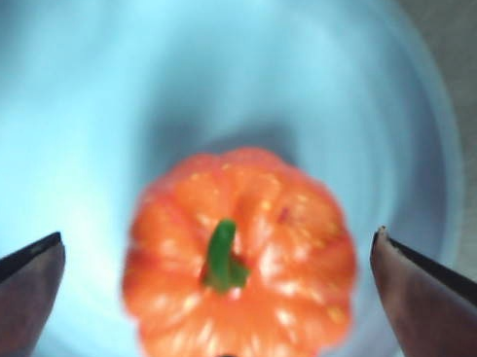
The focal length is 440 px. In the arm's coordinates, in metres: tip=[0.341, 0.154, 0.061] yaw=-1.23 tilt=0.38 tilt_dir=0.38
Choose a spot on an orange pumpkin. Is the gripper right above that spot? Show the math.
Orange pumpkin: pixel (258, 296)
Where the gripper would land: (219, 243)
Gap right in the image: about 0.012 m
Gap up in the image: about -0.015 m
Image right, in the arm's axes = (cos(yaw), sin(yaw)) = (cos(-1.23), sin(-1.23)) = (0.334, -0.942)
Image up, in the arm's axes = (-sin(yaw), cos(yaw)) = (0.942, 0.334)
Move = gap right * image right + gap up * image up = 0.012 * (0.334, -0.942) + (-0.015) * (0.942, 0.334) = (-0.010, -0.016) m
Target = tip + move = (0.341, 0.154) + (-0.010, -0.016) = (0.331, 0.138) m
Length of the move = sqrt((-0.010)^2 + (-0.016)^2) = 0.019 m
Lined up (within 0.02 m)? 0.019 < 0.02, so yes
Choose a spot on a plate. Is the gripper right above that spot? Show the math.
Plate: pixel (98, 55)
Where the gripper would land: (219, 243)
Gap right in the image: about -0.050 m
Gap up in the image: about 0.068 m
Image right, in the arm's axes = (cos(yaw), sin(yaw)) = (cos(-1.23), sin(-1.23)) = (0.334, -0.942)
Image up, in the arm's axes = (-sin(yaw), cos(yaw)) = (0.942, 0.334)
Move = gap right * image right + gap up * image up = -0.050 * (0.334, -0.942) + 0.068 * (0.942, 0.334) = (0.047, 0.070) m
Target = tip + move = (0.341, 0.154) + (0.047, 0.070) = (0.388, 0.224) m
Length of the move = sqrt(0.047^2 + 0.070^2) = 0.084 m
Lined up (within 0.02 m)? 0.084 >= 0.02, so no
